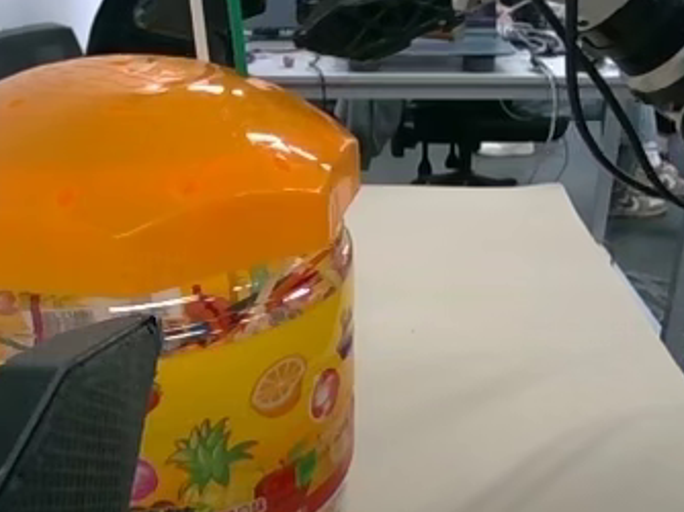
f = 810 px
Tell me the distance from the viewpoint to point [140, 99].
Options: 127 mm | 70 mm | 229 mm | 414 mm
229 mm
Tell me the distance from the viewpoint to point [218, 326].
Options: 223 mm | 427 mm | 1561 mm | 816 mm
223 mm
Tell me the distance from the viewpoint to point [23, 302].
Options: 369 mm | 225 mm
225 mm
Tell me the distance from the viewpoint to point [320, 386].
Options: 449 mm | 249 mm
249 mm
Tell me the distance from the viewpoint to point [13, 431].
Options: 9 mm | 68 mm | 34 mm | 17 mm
68 mm
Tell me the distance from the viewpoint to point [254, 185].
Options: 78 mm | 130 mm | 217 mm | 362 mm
217 mm
